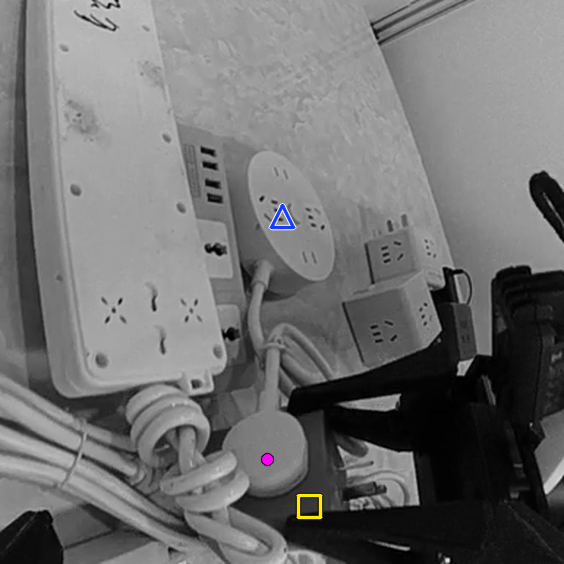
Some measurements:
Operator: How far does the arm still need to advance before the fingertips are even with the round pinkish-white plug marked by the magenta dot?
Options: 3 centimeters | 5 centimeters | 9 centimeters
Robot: 9 centimeters
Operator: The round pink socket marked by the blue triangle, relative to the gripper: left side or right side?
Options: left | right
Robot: right
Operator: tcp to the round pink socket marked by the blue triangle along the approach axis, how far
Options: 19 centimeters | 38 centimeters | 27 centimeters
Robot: 27 centimeters
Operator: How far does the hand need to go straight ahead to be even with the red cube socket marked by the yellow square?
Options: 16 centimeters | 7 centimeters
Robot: 7 centimeters
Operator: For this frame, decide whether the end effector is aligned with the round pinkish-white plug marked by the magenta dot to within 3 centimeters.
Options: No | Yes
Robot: No
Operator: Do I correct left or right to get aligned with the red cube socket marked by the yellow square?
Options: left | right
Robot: right
